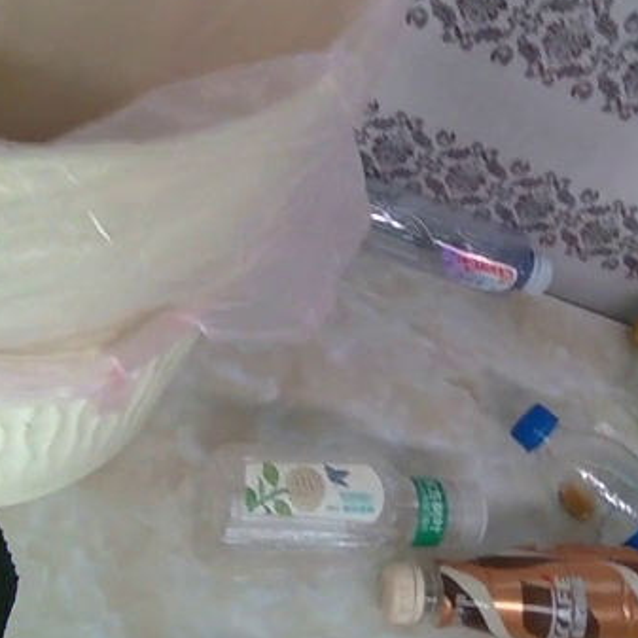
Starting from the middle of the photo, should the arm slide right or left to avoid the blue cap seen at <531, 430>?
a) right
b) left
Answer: b
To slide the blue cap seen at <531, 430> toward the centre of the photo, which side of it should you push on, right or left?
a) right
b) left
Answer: a
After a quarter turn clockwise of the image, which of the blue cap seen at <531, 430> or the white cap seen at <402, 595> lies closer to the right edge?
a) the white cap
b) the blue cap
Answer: b
